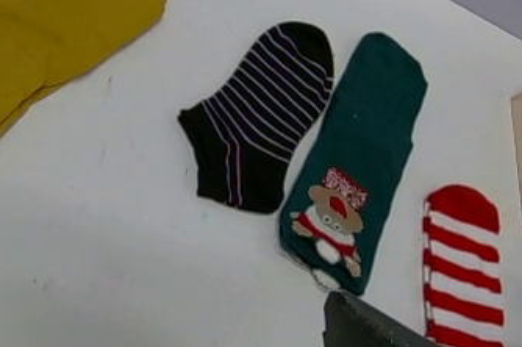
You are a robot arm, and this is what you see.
To line the gripper up with the Santa sock at 335,213, it needs to move 13.2 cm right.
The fingertips would draw even with the Santa sock at 335,213 after a forward move of 23.7 cm.
